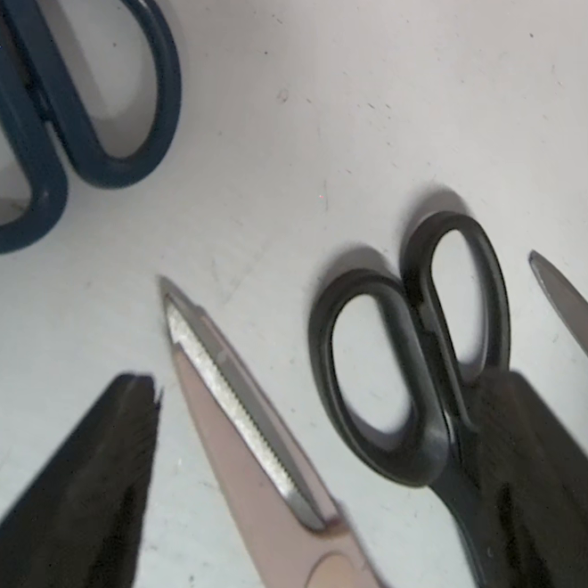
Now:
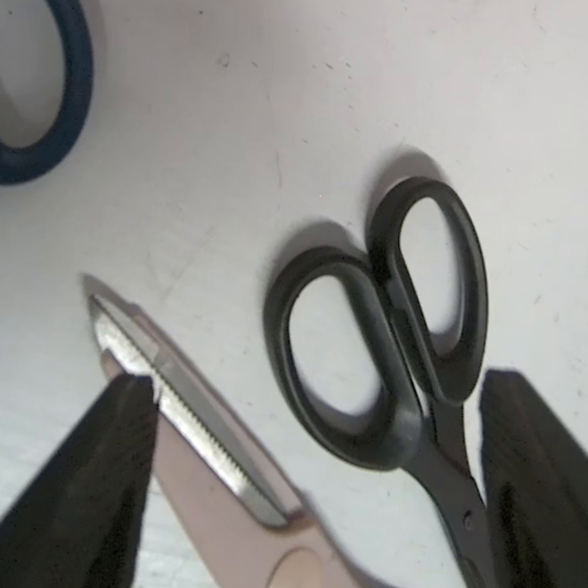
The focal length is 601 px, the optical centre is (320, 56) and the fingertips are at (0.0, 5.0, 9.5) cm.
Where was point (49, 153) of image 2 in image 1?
[142, 165]
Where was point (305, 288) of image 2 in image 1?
[347, 305]
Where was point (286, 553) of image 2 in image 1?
[323, 556]
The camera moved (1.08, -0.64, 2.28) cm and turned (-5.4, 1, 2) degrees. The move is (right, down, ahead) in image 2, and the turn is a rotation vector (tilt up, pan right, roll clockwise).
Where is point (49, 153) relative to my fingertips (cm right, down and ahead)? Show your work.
In image 1: (142, 165)
Lens distortion: small
Corrected for the turn = (142, 165) rotated by (5.4, -1, -2) degrees = (136, 114)
Shift in x = 136 − 49 = 87 px
Pixels from centre = 136 − 320 = -184 px
Depth = (focal length × move right − pixels from centre × move ahead) / shift = (601 × 1.08 − (-184) × 2.28) / 87 = (649.08 − (-419.52)) / 87 = 1068.6 / 87 = 12.3 cm
Right of the camera = (x − centre x) × depth / focal length = (49 − 320) × 12.3 / 601 = -5.5 cm
Down from the camera = (y − centre y) × depth / focal length = (153 − 56) × 12.3 / 601 = 2.0 cm
From the fingertips = (right, down, depth) − fingertips = (-5.5, 2.0, 12.3) − (0.0, 5.0, 9.5) = (-5.5, -3.0, 2.8) cm
If I closed now, would that point be between the fingertips? no
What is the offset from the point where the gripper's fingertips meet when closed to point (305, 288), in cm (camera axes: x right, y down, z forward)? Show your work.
In image 1: (347, 305)
Lens distortion: small
Corrected for the turn = (347, 305) rotated by (5.4, -1, -2) degrees = (343, 240)
Shift in y = 240 − 288 = -48 px
Pixels from centre = 240 − 56 = 184 px
Depth = (focal length × move down − pixels from centre × move ahead) / shift = (601 × (-0.64) − 184 × 2.28) / (-48) = (-384.64 − 419.52) / (-48) = -804.16 / (-48) = 16.8 cm
Right of the camera ≈ -0.4 cm
Down from the camera ≈ 6.1 cm
From the fingertips = (right, down, depth) − fingertips = (-0.4, 6.1, 16.8) − (0.0, 5.0, 9.5) = (-0.4, 1.1, 7.3) cm
If I closed now, would that point be between the fingertips? no
